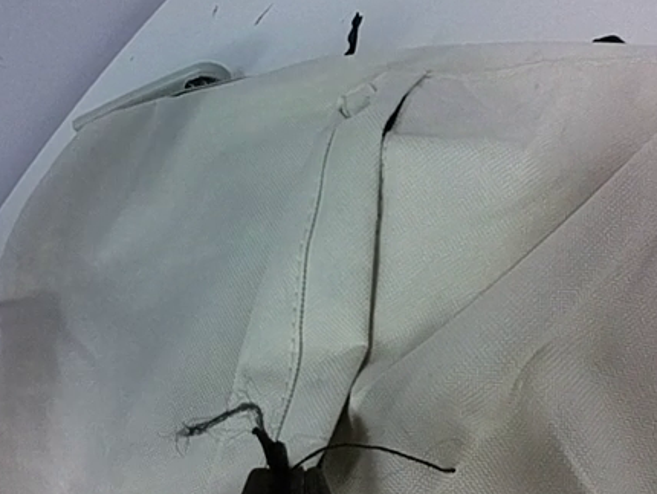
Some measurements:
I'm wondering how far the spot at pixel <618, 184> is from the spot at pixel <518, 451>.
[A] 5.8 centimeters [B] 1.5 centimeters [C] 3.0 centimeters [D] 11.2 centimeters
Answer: D
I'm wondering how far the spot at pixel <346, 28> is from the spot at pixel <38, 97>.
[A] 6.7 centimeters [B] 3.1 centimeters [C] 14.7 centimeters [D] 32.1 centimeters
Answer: D
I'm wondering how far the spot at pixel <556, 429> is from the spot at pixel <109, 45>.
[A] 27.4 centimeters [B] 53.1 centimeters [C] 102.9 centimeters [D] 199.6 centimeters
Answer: B
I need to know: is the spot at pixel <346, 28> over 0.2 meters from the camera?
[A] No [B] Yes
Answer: B
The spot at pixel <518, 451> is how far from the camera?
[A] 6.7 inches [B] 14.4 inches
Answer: A
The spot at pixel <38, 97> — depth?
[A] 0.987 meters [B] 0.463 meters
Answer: B
